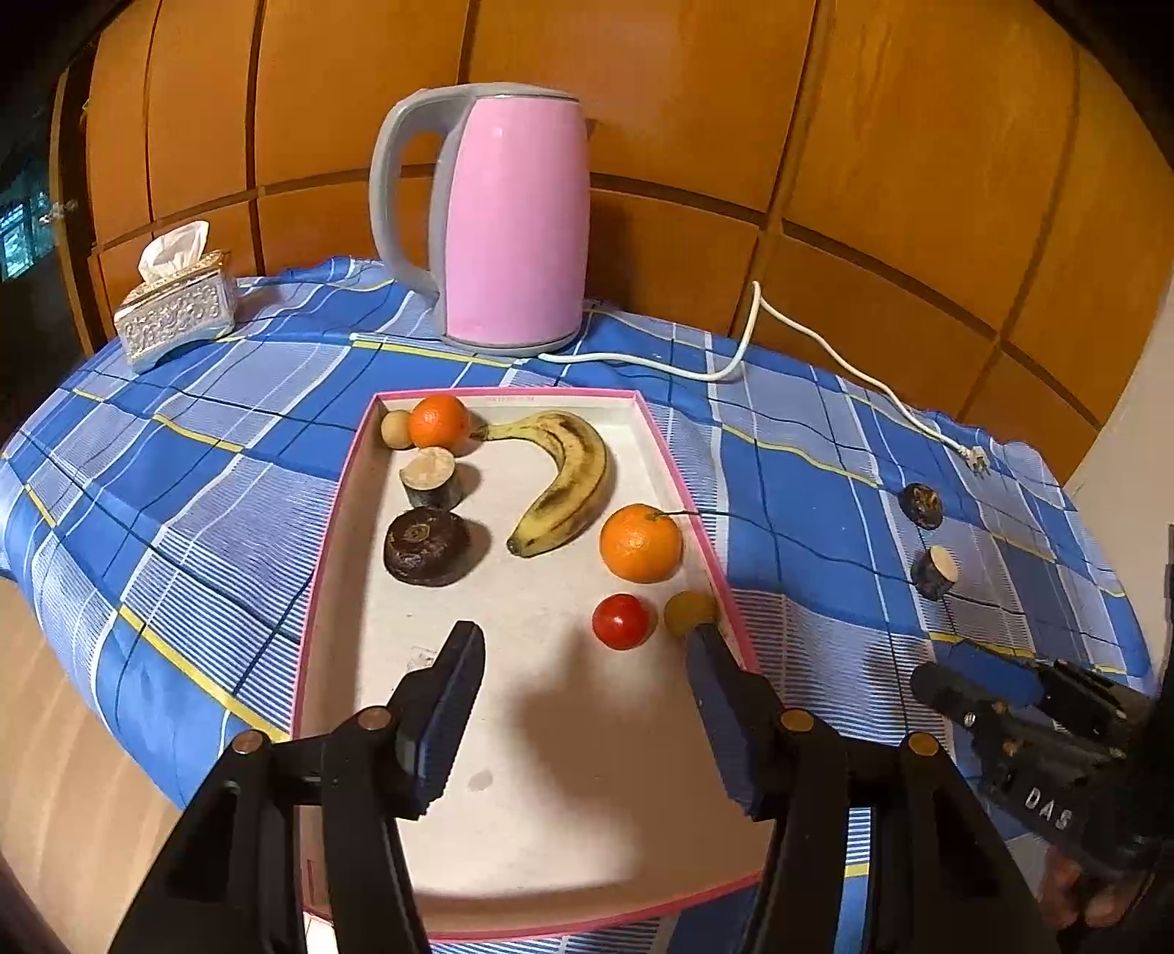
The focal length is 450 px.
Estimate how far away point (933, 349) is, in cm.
44.2
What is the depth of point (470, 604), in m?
0.210
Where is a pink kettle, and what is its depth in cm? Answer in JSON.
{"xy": [511, 187], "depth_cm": 27.2}
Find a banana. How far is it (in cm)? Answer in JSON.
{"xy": [572, 501], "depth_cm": 23.2}
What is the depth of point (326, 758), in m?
0.061
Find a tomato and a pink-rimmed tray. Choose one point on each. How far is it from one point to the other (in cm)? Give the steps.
Tomato: at (621, 624), depth ≈ 19.1 cm
Pink-rimmed tray: at (585, 809), depth ≈ 15.1 cm
Difference in the image plane ≈ 7.2 cm
Depth difference = 19.1 - 15.1 = 4.0 cm
Total distance = √(difference in the image plane² + depth difference²) = √(7.2² + 4.0²) = 8.2 cm
